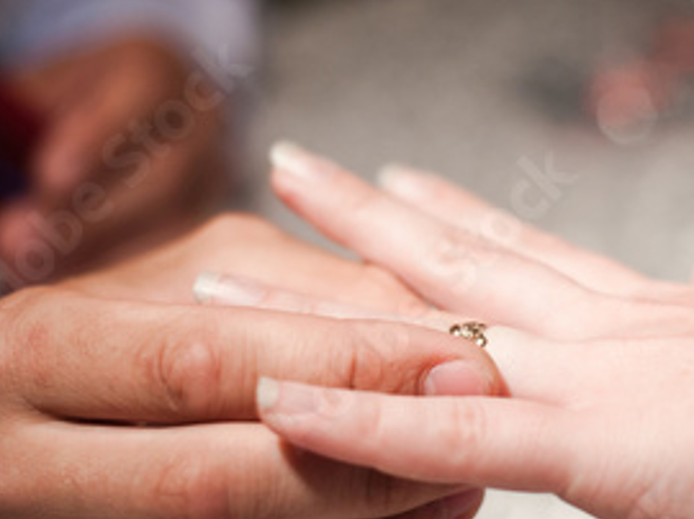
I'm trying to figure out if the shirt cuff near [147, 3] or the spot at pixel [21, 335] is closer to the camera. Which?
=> The nearer one is the spot at pixel [21, 335].
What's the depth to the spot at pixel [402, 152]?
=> Approximately 0.566m.
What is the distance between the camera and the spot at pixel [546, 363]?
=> The camera is 0.351m from the spot at pixel [546, 363].
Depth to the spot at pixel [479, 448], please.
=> The depth is 0.319m.
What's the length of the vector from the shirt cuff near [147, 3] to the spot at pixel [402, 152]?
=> I'd say 0.112m.
